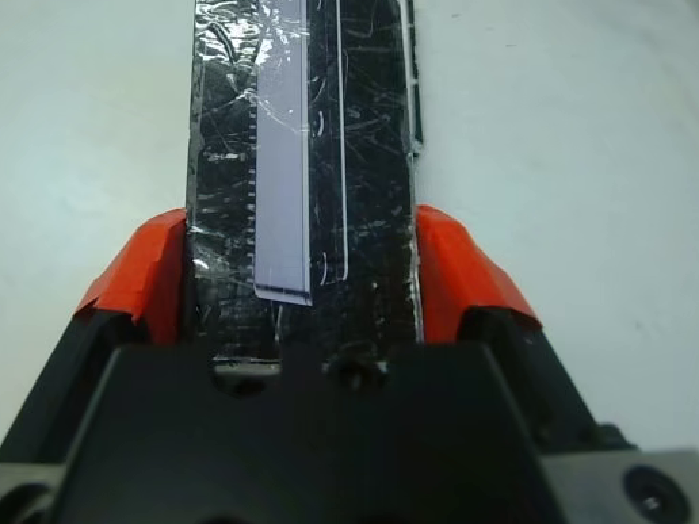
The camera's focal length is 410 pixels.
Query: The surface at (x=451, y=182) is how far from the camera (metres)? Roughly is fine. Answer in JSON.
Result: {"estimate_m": 0.17}
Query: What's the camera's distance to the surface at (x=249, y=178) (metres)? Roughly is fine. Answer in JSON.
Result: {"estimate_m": 0.11}
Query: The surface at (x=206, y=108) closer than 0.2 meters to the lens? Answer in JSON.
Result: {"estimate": true}
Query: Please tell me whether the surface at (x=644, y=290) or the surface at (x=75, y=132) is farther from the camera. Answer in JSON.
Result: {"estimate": "surface at (x=644, y=290)"}
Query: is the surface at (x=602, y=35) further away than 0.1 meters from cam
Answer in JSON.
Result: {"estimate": true}
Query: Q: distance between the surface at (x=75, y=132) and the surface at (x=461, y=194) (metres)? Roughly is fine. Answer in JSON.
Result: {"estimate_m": 0.15}
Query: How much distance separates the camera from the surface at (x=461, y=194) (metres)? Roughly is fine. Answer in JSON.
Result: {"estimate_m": 0.16}
